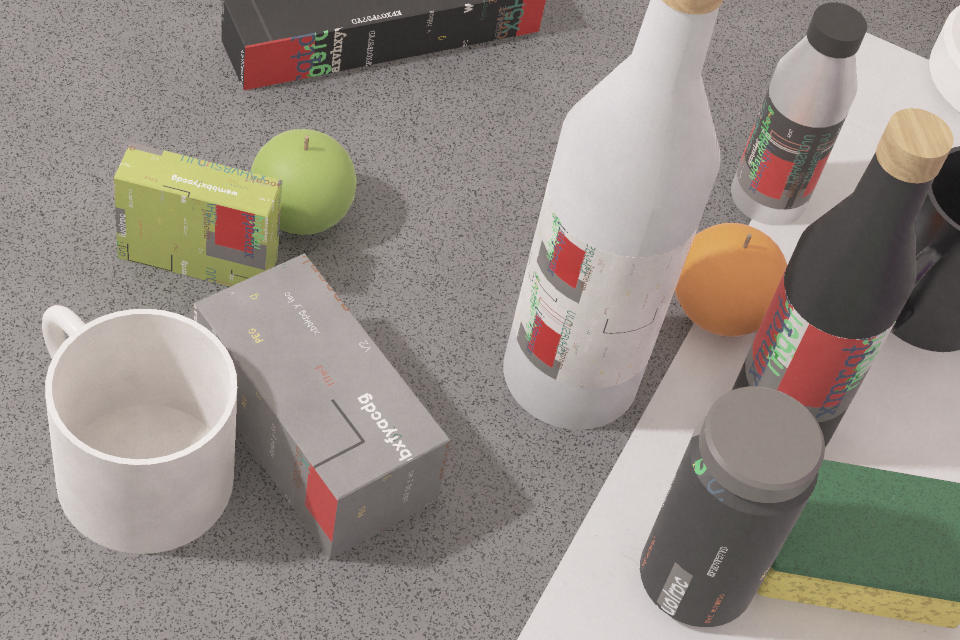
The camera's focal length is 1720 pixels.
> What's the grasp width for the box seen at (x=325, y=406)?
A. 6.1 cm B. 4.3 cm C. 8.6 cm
C
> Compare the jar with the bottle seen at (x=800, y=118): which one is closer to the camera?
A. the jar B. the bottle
A
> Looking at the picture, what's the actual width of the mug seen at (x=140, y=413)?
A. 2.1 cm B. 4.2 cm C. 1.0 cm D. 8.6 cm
D
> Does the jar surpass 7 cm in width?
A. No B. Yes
A
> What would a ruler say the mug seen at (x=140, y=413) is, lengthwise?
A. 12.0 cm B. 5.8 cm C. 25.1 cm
A
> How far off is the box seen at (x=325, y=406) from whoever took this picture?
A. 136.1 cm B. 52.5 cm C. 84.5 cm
C
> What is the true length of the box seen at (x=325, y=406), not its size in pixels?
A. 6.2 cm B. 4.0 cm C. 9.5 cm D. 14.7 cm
D
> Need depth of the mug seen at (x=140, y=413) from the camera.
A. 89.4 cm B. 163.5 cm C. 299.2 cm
A
